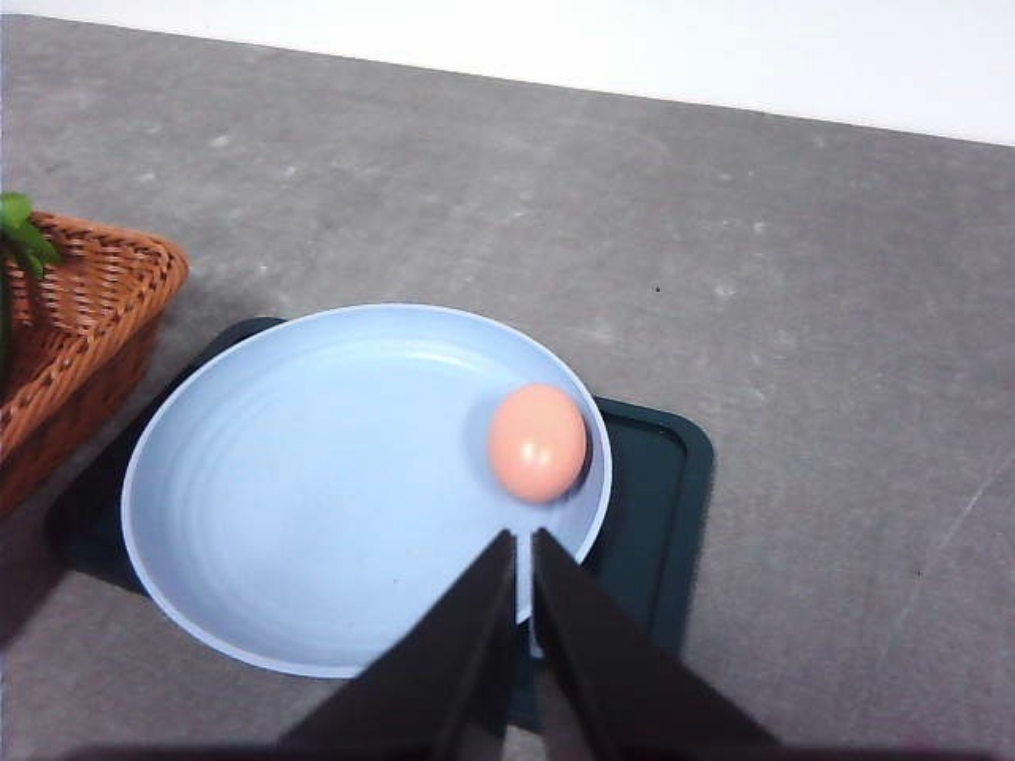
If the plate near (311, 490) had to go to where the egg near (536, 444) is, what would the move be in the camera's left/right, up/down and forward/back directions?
0.099 m to the right, 0.022 m up and 0.024 m back
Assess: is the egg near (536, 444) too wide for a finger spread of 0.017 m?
yep
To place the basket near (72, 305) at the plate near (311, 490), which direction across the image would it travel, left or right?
right
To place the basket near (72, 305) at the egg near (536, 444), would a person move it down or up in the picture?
down
